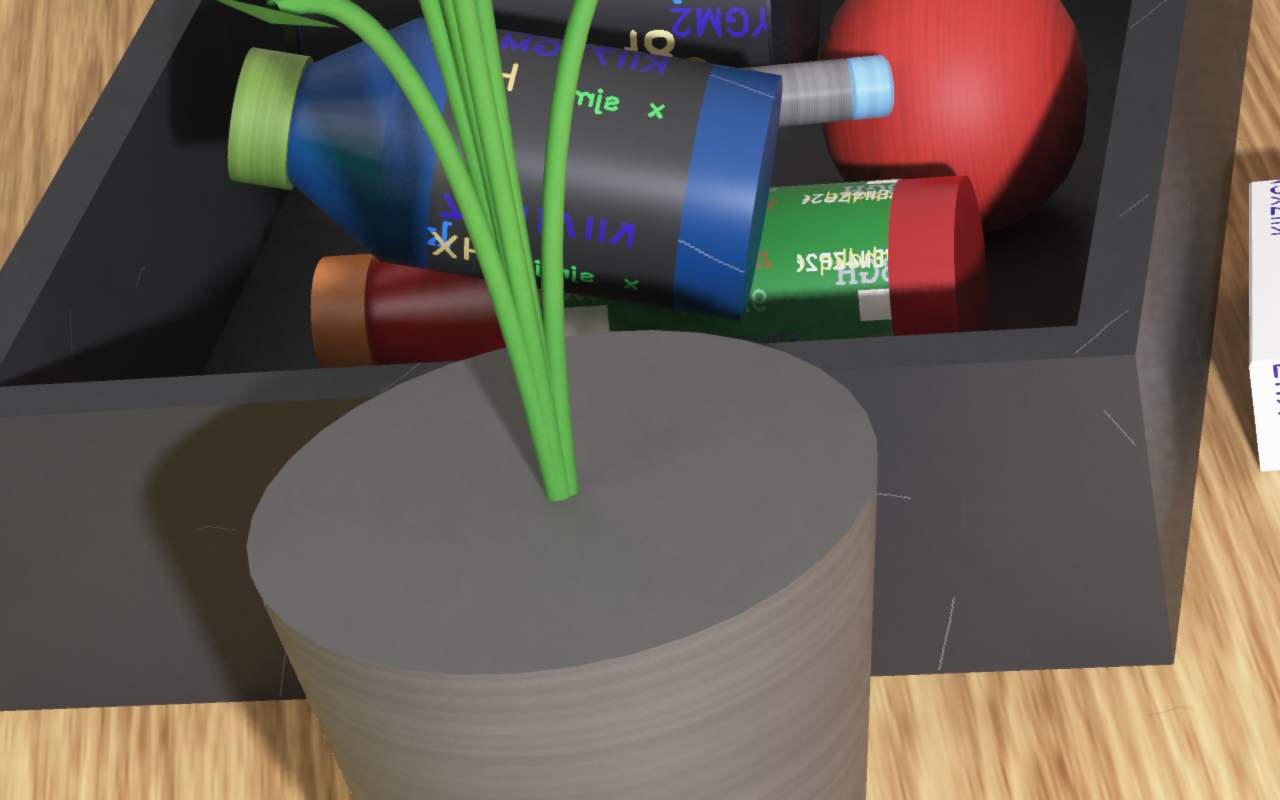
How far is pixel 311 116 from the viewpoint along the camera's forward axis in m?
1.00

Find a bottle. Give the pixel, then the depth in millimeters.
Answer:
(628,172), 986 millimeters

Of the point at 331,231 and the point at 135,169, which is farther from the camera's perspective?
the point at 331,231

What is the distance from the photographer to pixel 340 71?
1.00 m

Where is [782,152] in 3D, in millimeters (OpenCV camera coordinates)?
(36, -63, 1174)

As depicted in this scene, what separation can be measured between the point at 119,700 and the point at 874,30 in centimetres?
24.3

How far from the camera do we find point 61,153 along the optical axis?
125.0 centimetres

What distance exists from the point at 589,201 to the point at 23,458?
133 millimetres

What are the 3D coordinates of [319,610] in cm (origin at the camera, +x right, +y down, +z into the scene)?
(-5.7, 3.8, 82.2)

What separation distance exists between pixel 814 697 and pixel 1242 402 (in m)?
0.24

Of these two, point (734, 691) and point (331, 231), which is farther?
point (331, 231)

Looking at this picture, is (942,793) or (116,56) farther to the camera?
(116,56)

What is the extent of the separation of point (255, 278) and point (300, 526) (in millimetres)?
319

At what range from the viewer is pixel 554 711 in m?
0.80

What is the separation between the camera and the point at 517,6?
1.08 metres

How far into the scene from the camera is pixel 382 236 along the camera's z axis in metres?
1.00

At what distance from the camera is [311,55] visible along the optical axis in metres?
1.09

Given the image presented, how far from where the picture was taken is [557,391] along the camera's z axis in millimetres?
832
